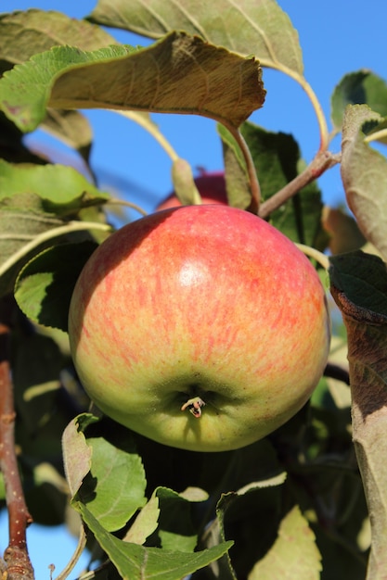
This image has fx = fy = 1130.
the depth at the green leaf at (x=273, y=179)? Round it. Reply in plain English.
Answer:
I'd say 38 centimetres.
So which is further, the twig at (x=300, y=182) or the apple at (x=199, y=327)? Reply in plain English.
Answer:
Farther: the twig
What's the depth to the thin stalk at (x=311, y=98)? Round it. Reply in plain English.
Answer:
That's 37 centimetres.
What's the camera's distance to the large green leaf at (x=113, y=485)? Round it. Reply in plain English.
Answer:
I'd estimate 32 centimetres.
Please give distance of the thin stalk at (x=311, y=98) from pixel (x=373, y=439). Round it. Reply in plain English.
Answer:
They're about 13 centimetres apart.
